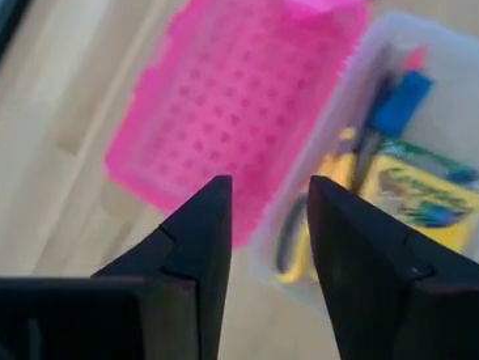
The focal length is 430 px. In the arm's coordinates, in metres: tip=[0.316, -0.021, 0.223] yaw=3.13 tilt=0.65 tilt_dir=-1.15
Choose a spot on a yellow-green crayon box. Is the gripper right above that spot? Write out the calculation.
Yellow-green crayon box: pixel (423, 183)
Where the gripper would land: (337, 219)
Error right in the picture ≈ 0.059 m
Error up in the picture ≈ 0.021 m
Picture right, in the arm's axes = (cos(yaw), sin(yaw)) = (cos(3.13), sin(3.13)) = (-1.000, 0.012)
Picture up, in the arm's axes = (-sin(yaw), cos(yaw)) = (-0.012, -1.000)
Move = error right × picture right + error up × picture up = 0.059 × (-1.000, 0.012) + 0.021 × (-0.012, -1.000) = (-0.059, -0.020) m
Target = tip + move = (0.316, -0.021) + (-0.059, -0.020) = (0.257, -0.041) m
Length of the move = √((-0.059)² + (-0.020)²) = 0.062 m
Lined up (within 0.02 m)? 0.062 ≥ 0.02, so no
